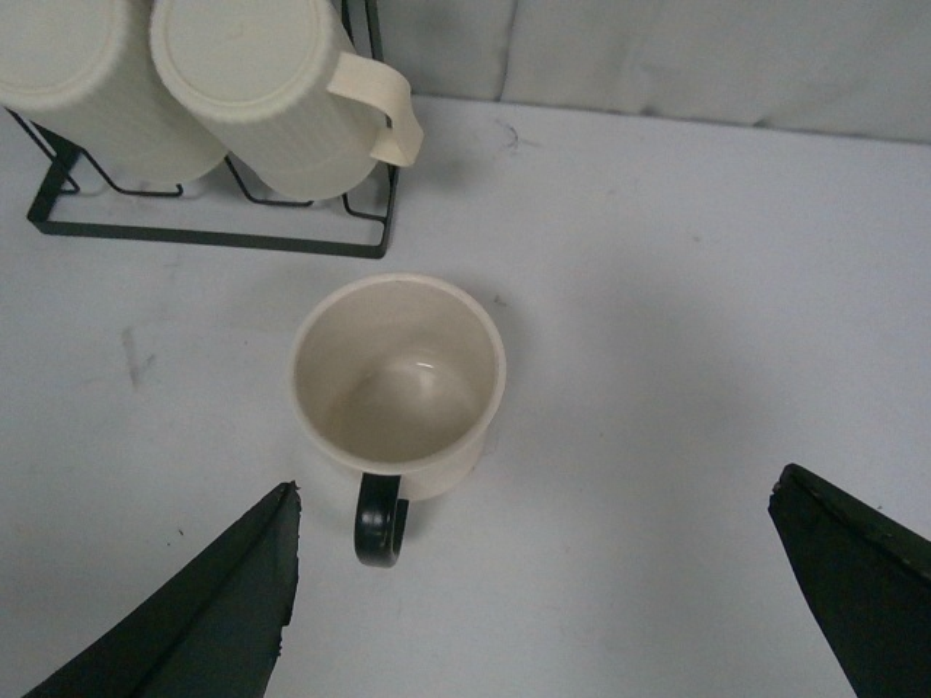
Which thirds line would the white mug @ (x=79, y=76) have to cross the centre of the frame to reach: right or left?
Right
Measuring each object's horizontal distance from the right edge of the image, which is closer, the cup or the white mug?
The cup
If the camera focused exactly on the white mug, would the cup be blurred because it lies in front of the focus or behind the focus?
Behind the focus
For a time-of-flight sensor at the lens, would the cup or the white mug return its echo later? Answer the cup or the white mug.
The cup
